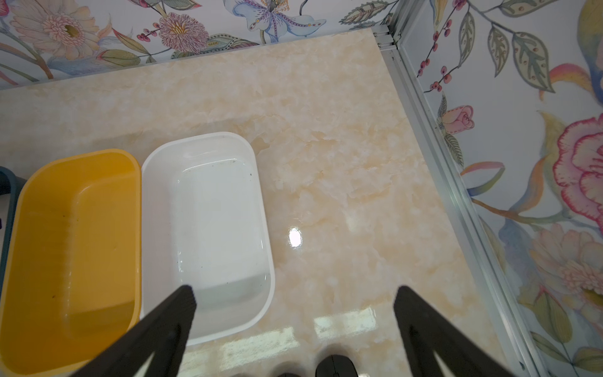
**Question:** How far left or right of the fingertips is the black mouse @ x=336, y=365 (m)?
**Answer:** Should be 0.052 m to the right.

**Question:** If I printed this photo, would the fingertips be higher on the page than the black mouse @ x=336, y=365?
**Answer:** Yes.

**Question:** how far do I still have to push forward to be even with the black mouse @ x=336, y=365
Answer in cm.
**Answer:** Roughly 8.2 cm.

